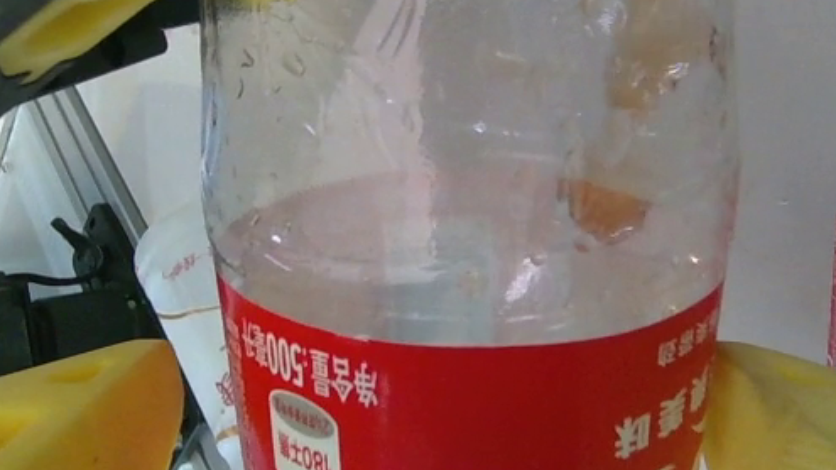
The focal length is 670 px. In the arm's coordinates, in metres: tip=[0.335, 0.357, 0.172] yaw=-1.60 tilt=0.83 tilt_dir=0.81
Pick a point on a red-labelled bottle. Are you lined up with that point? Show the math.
Red-labelled bottle: pixel (466, 408)
Going straight down, the gripper lands at: (438, 374)
Error right in the image ~ 0.019 m
Error up in the image ~ 0.006 m (as if seen from straight overhead; perspective puts the point's pixel below the landing spot)
Image right, in the arm's axes = (cos(yaw), sin(yaw)) = (cos(-1.60), sin(-1.60)) = (-0.029, -1.000)
Image up, in the arm's axes = (-sin(yaw), cos(yaw)) = (1.000, -0.029)
Move = error right * image right + error up * image up = 0.019 * (-0.029, -1.000) + 0.006 * (1.000, -0.029) = (0.005, -0.019) m
Target = tip + move = (0.335, 0.357) + (0.005, -0.019) = (0.340, 0.338) m
Length of the move = sqrt(0.005**2 + (-0.019)**2) = 0.01965 m
Lined up (within 0.02 m)? 0.01965 < 0.02, so yes
